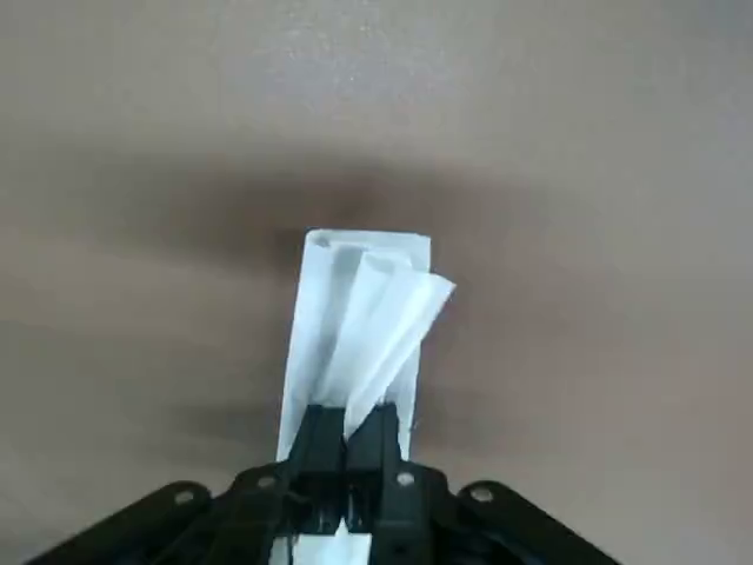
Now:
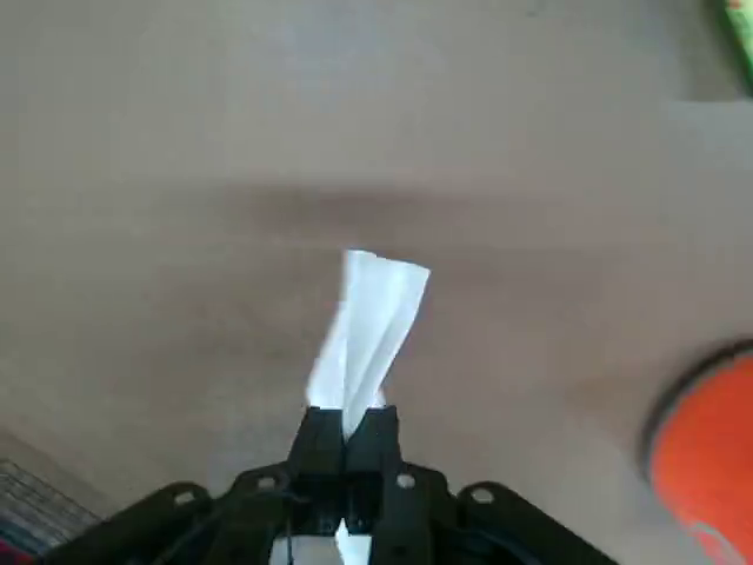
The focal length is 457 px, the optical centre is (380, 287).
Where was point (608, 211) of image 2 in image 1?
out of view
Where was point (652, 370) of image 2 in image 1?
out of view
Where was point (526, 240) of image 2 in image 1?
out of view
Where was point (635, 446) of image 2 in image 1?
out of view
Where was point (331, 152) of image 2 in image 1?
[670, 193]
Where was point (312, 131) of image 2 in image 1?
[653, 149]
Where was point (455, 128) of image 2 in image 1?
out of view
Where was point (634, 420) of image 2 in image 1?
out of view
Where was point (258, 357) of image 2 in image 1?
hidden
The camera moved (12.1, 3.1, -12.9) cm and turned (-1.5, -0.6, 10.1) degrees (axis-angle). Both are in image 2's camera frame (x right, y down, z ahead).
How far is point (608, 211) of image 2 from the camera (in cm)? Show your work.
Match in image 1: out of view, so can't triangulate
Depth: about 30.9 cm
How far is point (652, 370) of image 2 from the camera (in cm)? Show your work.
Match in image 1: out of view, so can't triangulate
Depth: about 35.7 cm
